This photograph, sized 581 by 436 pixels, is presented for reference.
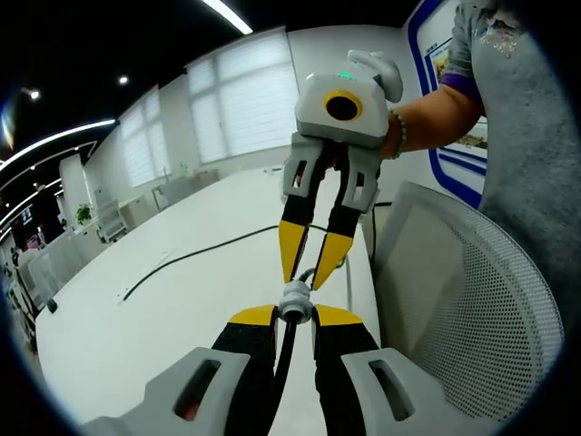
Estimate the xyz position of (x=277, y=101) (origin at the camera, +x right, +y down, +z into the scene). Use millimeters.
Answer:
(-213, -1542, 2159)

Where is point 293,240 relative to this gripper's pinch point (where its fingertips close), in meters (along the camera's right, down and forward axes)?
(-0.004, -0.043, 0.032)

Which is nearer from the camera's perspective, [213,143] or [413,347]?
[413,347]

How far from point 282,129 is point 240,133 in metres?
0.622

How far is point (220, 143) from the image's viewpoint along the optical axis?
2.532 m

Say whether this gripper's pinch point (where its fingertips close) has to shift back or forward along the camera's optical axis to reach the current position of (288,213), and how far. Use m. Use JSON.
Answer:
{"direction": "forward", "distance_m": 0.036}

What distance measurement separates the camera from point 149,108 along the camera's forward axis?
249.4 centimetres

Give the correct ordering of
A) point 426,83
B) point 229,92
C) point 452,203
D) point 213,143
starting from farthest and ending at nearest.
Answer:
point 213,143 → point 229,92 → point 426,83 → point 452,203

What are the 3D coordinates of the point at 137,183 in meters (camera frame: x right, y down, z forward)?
(-3.529, -0.823, 3.213)

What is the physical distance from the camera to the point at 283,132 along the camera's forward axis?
91.08 inches

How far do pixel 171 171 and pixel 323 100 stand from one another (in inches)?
144.45

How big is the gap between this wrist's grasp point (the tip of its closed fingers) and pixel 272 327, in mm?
36

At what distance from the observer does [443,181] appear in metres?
1.602

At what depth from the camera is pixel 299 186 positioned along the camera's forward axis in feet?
0.528

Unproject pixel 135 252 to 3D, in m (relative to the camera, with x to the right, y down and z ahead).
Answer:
(-0.641, 0.136, 0.574)

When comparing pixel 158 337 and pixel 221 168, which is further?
pixel 221 168

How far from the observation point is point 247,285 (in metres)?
0.361

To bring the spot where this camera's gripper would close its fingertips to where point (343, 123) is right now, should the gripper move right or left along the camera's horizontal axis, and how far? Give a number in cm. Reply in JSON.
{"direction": "right", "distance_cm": 3.5}

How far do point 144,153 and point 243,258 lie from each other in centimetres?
407.7

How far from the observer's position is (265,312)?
9.4 cm

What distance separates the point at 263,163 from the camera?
8.299 feet

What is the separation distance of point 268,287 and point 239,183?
47.59 inches

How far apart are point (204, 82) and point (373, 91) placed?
10.661 feet

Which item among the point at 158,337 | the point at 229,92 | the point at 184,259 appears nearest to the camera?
the point at 158,337

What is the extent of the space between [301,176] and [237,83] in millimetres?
2844

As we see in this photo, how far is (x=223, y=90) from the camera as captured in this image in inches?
86.40
